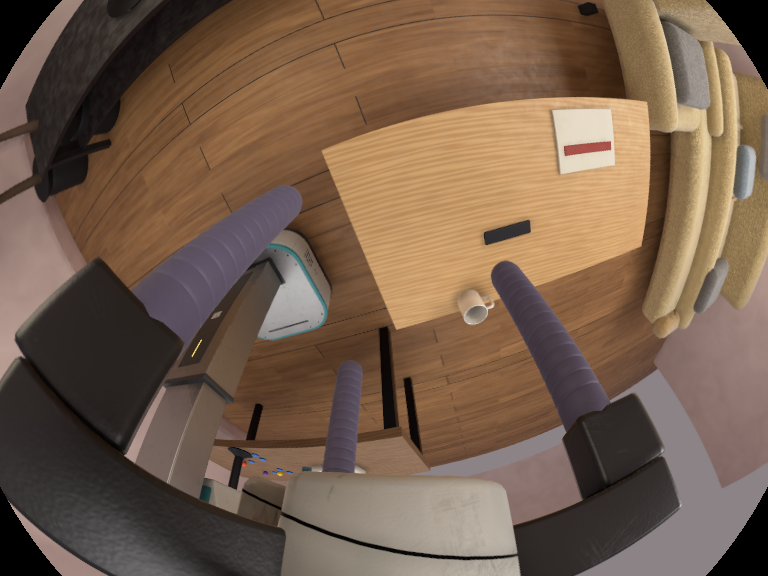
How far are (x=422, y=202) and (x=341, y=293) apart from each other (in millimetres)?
860

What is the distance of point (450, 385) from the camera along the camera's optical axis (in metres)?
2.054

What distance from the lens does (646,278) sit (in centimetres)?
153.7

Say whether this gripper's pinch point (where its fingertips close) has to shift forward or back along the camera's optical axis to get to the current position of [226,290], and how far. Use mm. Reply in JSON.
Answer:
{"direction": "back", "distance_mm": 85}

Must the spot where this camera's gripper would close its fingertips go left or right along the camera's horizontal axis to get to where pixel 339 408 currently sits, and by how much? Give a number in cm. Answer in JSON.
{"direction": "left", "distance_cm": 2.4}

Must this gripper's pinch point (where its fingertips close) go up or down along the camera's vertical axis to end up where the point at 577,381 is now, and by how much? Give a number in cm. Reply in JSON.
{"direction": "down", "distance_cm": 2.9}

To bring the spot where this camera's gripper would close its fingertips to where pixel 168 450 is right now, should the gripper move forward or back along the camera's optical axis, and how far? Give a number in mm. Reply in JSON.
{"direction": "forward", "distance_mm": 227}

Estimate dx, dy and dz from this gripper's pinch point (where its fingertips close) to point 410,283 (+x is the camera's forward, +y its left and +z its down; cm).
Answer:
(75.4, -9.2, -1.5)

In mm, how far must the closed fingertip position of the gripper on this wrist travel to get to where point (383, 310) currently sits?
1415

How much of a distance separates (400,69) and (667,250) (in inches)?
84.21

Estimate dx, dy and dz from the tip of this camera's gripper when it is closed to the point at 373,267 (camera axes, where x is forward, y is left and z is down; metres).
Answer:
(0.711, 0.033, -0.067)

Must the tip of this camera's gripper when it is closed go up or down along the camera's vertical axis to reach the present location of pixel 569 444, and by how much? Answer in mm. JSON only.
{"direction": "down", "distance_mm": 47}

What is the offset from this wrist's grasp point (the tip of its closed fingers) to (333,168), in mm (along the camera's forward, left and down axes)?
(524, 140, -333)

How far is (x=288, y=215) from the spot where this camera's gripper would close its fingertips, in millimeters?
66

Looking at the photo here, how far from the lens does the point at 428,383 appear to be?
6.600ft

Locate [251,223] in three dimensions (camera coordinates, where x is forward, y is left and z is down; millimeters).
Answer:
(68, 39, -19)

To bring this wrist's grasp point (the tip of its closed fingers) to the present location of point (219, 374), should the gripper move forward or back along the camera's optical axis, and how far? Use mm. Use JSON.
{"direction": "forward", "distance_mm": 441}

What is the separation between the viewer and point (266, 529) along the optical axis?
0.077 ft

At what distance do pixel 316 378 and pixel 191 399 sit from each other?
4.867 feet

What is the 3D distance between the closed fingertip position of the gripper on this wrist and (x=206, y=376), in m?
0.639
